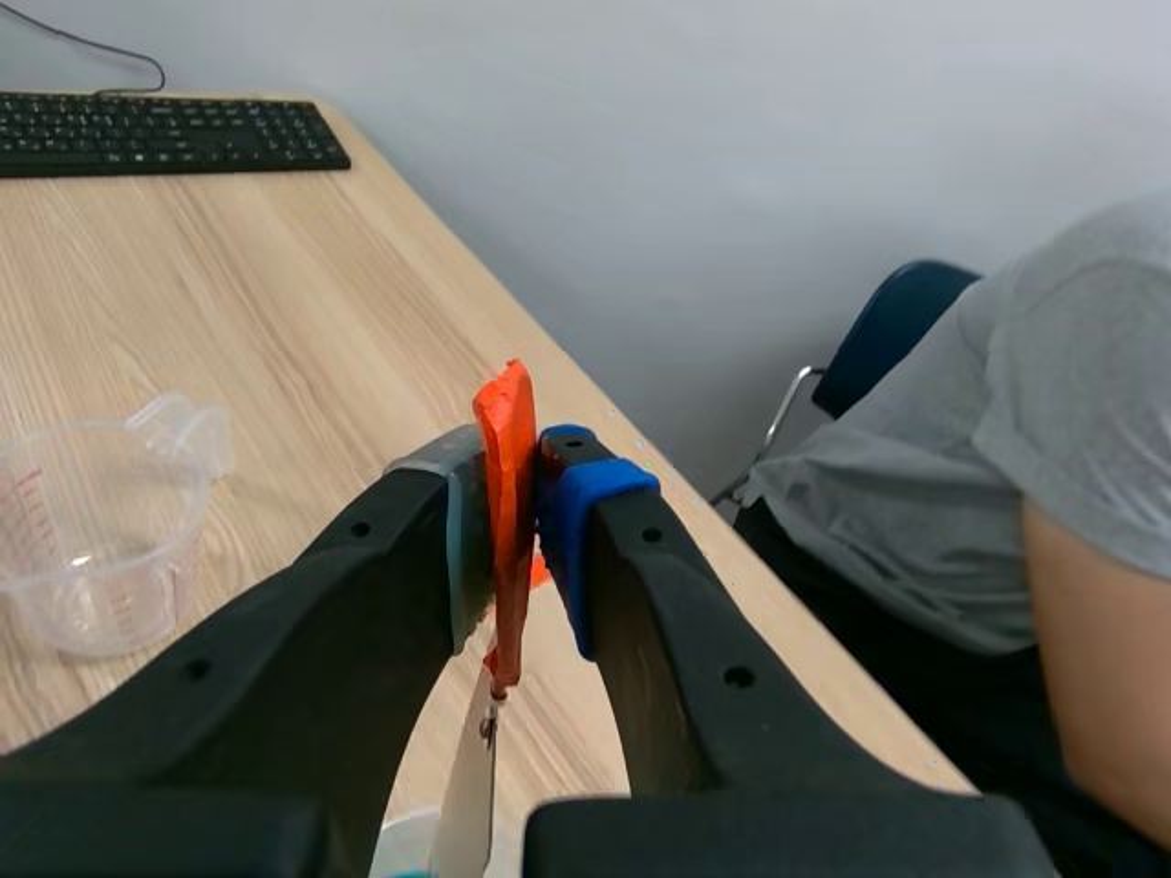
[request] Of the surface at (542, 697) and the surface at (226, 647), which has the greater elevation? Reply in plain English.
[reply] The surface at (226, 647) is higher.
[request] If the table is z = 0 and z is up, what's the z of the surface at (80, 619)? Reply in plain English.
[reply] Its height is 0.046 m.
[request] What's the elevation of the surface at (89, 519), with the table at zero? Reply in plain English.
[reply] Its height is 0.025 m.
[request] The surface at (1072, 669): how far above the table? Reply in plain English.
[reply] It's 0.038 m up.
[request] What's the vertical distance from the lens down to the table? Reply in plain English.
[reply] It's 0.383 m up.
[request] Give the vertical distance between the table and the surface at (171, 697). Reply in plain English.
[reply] Its height is 0.318 m.
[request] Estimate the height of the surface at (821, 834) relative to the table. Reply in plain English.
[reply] It's 0.343 m up.
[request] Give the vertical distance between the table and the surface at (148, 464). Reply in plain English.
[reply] It's 0.063 m up.
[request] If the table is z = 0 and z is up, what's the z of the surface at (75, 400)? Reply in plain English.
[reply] Its height is 0.000 m.
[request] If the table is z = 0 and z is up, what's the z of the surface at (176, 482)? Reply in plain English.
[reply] Its height is 0.062 m.
